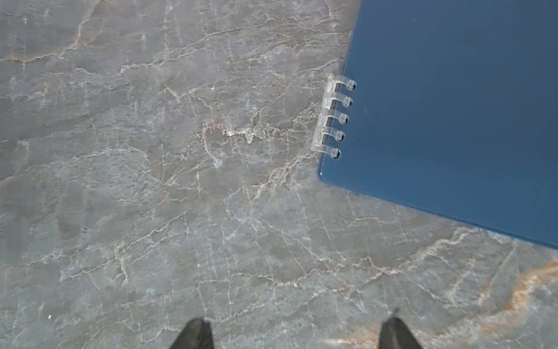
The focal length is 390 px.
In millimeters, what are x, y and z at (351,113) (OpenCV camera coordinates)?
(42, -34, 222)

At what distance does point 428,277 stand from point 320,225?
61mm

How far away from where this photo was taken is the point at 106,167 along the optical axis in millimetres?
272

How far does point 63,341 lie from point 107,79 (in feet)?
0.523

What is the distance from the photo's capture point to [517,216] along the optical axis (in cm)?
19.3

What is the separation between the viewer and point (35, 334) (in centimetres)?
27.2

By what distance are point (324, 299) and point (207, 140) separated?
0.367ft

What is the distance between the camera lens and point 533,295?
19.1 centimetres

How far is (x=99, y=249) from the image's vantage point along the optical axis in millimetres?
265

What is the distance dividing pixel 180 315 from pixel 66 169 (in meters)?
0.125

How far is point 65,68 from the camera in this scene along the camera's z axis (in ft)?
0.959

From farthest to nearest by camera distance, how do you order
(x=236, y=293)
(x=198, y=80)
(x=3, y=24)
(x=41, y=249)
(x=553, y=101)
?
1. (x=3, y=24)
2. (x=41, y=249)
3. (x=198, y=80)
4. (x=236, y=293)
5. (x=553, y=101)

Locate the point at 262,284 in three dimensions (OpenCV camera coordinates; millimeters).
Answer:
(-9, 56, 231)

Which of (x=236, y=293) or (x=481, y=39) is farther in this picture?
(x=236, y=293)

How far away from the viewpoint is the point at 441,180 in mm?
206

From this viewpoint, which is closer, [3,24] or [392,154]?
[392,154]

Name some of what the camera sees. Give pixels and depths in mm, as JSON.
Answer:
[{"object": "dark navy notebook", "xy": [511, 39], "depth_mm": 200}]

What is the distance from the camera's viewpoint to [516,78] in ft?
0.650
